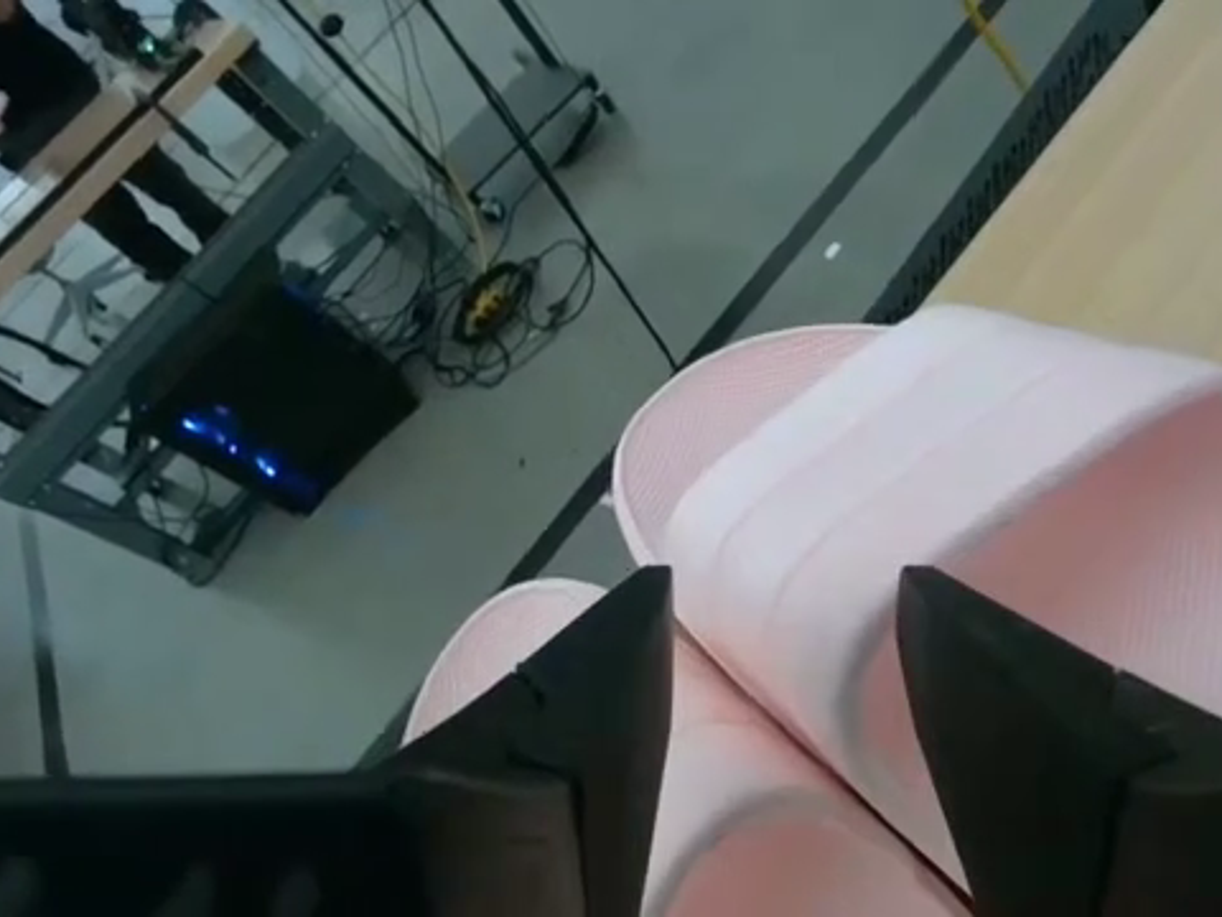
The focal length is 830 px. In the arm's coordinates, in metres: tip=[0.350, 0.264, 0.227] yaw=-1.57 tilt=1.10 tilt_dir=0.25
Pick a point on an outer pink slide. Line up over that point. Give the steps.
Outer pink slide: at (775, 849)
Where the gripper would land: (827, 650)
Error right in the picture ~ -0.018 m
Error up in the picture ~ -0.021 m
Picture right, in the arm's axes = (cos(yaw), sin(yaw)) = (cos(-1.57), sin(-1.57)) = (0.001, -1.000)
Picture up, in the arm's axes = (-sin(yaw), cos(yaw)) = (1.000, 0.001)
Move = error right * picture right + error up * picture up = -0.018 * (0.001, -1.000) + (-0.021) * (1.000, 0.001) = (-0.021, 0.018) m
Target = tip + move = (0.350, 0.264) + (-0.021, 0.018) = (0.329, 0.282) m
Length of the move = sqrt((-0.021)**2 + 0.018**2) = 0.028 m
Already lined up (within 0.02 m)? 0.028 >= 0.02, so no
